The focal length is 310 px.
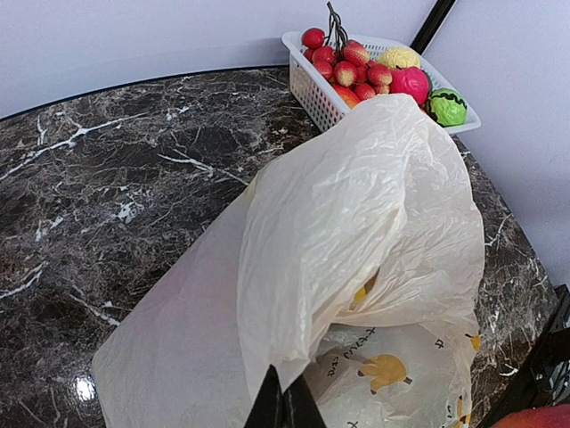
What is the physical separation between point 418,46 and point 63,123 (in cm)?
83.9

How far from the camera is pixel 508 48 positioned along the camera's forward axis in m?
0.491

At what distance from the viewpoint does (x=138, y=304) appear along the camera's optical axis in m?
0.281

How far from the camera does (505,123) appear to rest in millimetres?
566

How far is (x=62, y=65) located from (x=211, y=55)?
0.877 ft

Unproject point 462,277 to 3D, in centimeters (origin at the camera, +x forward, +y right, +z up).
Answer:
(18.1, 12.8, -4.3)

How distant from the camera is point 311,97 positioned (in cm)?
45.3

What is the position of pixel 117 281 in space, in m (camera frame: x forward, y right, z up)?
(0.291, -0.171, -0.070)

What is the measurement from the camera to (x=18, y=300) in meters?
0.242

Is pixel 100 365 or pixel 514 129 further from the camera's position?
pixel 514 129

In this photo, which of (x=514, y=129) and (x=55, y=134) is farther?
(x=514, y=129)

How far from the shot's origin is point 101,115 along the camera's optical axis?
394 millimetres

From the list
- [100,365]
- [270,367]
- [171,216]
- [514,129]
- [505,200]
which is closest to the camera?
[270,367]

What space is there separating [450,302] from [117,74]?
0.558m

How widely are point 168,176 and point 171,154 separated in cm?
3.8

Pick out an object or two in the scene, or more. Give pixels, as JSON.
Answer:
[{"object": "plastic bag", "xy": [356, 223]}, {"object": "white basket", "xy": [310, 89]}]

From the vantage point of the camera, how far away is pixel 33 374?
0.695 ft

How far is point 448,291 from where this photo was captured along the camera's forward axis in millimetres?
183
